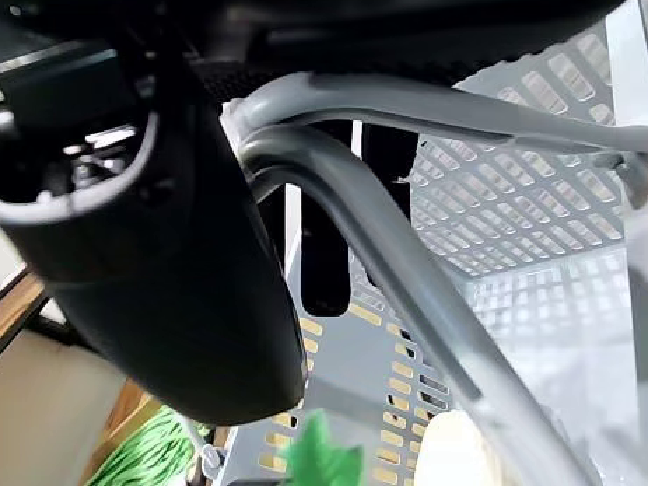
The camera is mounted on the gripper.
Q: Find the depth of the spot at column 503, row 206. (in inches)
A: Approx. 13.1 inches
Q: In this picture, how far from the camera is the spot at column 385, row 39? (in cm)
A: Approx. 5.4 centimetres
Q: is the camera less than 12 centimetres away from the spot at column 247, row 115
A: Yes
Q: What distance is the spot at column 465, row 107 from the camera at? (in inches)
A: Approx. 3.3 inches
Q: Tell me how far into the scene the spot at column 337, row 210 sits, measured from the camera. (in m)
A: Approx. 0.076 metres
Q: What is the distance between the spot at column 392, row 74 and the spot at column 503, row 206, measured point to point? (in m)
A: Approx. 0.291 metres
